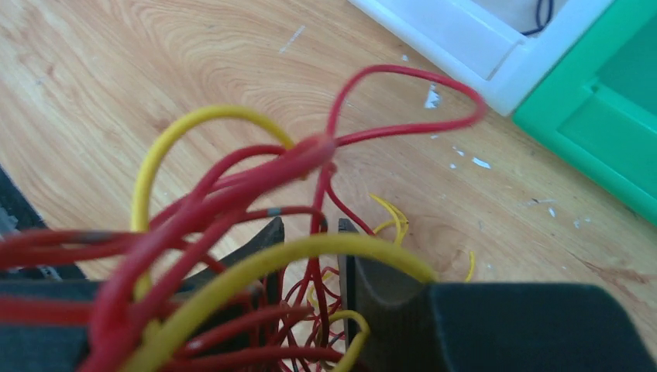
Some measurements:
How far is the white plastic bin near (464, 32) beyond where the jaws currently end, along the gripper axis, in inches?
2.1
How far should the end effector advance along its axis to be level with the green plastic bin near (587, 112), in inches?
0.5
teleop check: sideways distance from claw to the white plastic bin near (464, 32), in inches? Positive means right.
2.5
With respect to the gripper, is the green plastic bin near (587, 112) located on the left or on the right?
right
